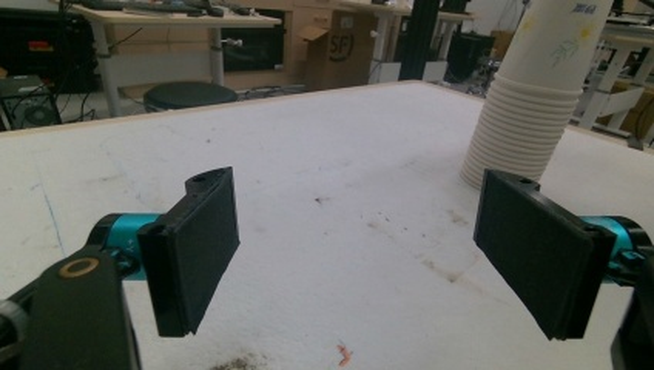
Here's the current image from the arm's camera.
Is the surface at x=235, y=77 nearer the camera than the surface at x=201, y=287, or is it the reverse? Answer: The surface at x=201, y=287.
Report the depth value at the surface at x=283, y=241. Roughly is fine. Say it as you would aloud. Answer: Nine inches.
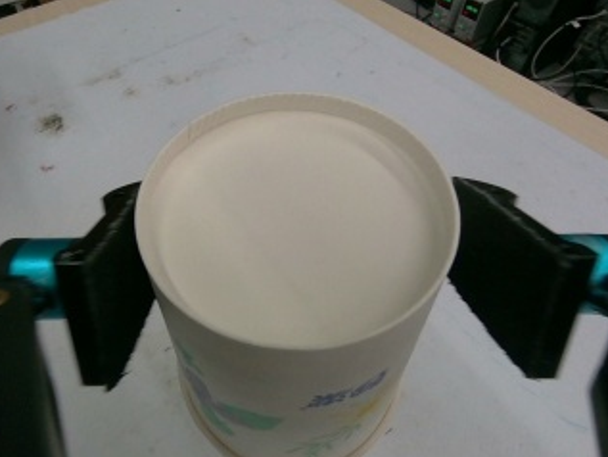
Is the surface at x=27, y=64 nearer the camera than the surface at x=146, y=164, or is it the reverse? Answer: The surface at x=146, y=164.
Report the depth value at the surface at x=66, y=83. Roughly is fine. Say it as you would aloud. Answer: Fifteen inches.
